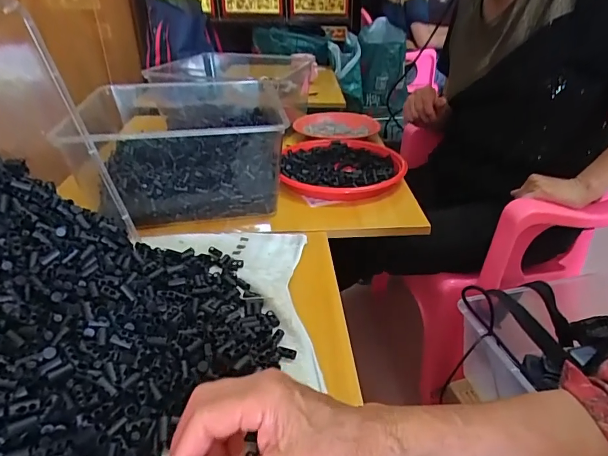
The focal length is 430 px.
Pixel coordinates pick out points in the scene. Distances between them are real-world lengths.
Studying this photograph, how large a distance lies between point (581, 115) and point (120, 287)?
79.2 cm

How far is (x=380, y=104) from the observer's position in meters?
1.882

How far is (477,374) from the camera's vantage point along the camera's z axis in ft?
2.234

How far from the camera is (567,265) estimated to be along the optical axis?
34.51 inches

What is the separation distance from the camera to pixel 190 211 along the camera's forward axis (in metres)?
0.628

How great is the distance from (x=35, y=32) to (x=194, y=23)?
0.832m

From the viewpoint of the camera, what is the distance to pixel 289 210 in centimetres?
69.4

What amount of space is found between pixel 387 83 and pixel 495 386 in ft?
4.808

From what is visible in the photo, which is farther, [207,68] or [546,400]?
[207,68]

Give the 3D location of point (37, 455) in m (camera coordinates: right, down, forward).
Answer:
(-0.184, 0.158, 0.313)

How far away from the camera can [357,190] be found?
26.38 inches

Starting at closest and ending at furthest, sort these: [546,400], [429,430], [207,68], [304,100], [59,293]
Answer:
[429,430]
[546,400]
[59,293]
[207,68]
[304,100]

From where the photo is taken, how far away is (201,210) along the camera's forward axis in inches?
24.80

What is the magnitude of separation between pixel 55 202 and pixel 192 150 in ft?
1.076

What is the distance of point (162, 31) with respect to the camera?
116.6 cm

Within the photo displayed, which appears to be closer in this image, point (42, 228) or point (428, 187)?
point (42, 228)

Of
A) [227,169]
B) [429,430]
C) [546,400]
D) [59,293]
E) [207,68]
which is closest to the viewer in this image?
[429,430]

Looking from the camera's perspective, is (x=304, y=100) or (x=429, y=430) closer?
(x=429, y=430)

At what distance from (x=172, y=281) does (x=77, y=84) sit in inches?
50.10

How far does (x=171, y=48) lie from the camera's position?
3.859ft

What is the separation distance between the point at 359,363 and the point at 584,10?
876 mm

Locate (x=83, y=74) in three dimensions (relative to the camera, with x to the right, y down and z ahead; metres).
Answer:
(-0.709, -0.496, 1.446)

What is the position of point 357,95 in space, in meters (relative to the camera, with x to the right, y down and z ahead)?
(0.227, -0.556, 1.782)
